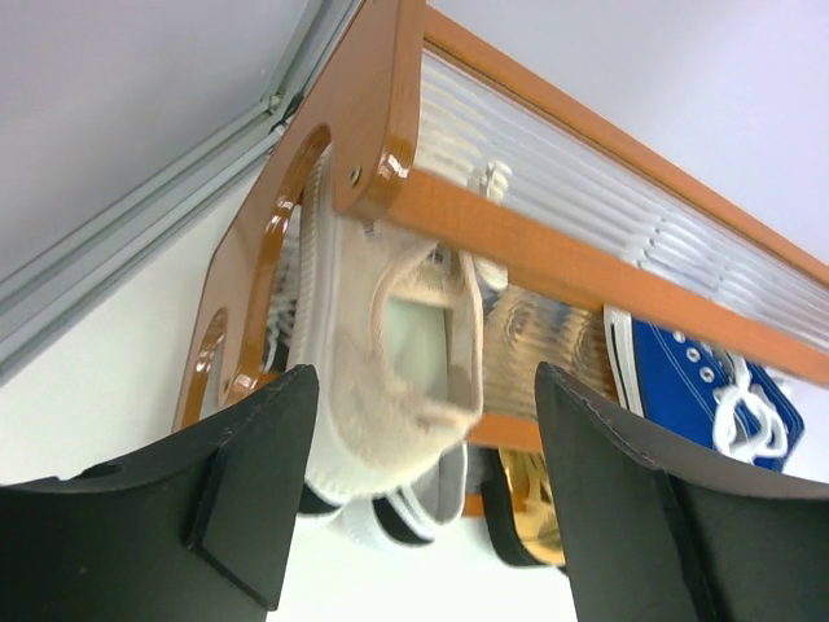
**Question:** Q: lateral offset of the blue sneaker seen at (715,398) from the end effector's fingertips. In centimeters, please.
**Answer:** 21.0 centimeters to the right

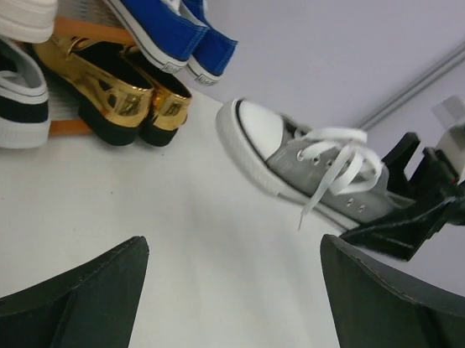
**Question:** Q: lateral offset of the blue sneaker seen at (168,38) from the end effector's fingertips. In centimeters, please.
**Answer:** 8.5 centimeters to the left

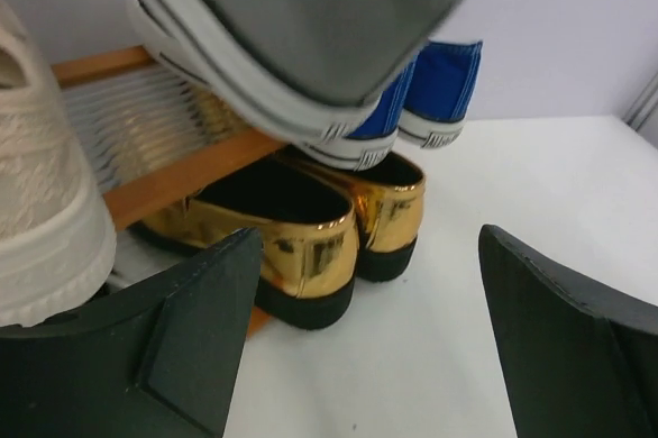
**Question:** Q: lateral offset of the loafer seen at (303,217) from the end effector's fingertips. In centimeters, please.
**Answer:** 4.3 centimeters to the left

